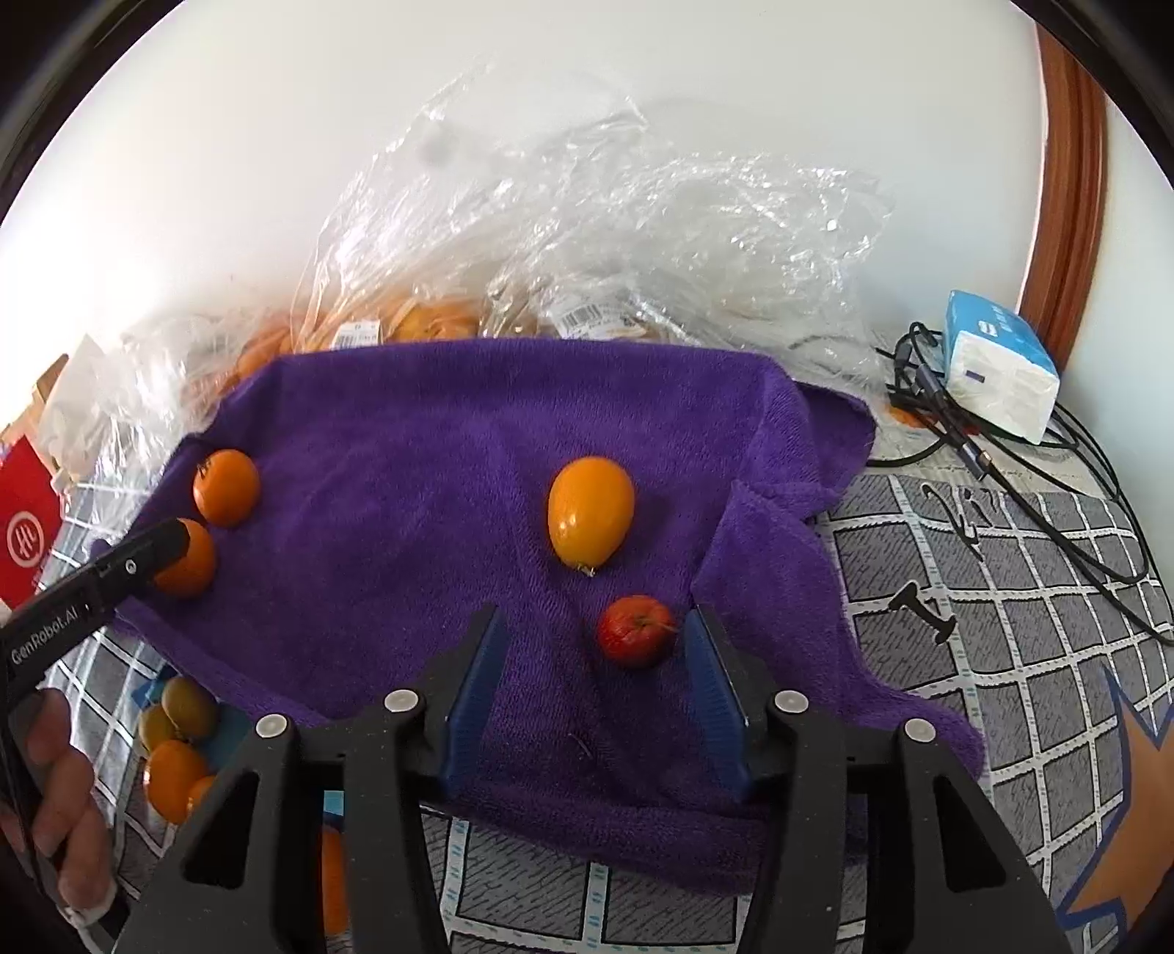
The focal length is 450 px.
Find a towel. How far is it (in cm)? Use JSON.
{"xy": [409, 465], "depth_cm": 21.2}
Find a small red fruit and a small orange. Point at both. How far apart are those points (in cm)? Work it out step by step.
Small red fruit: pixel (637, 627), depth ≈ 13.0 cm
Small orange: pixel (226, 488), depth ≈ 17.6 cm
Gap across the image ≈ 20.7 cm
Depth gap = 17.6 - 13.0 = 4.6 cm
Total distance = sqrt(gap across the image^2 + depth gap^2) = sqrt(20.7^2 + 4.6^2) = 21.2 cm
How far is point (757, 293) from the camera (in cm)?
27.2
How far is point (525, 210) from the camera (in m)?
0.274
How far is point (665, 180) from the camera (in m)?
0.235
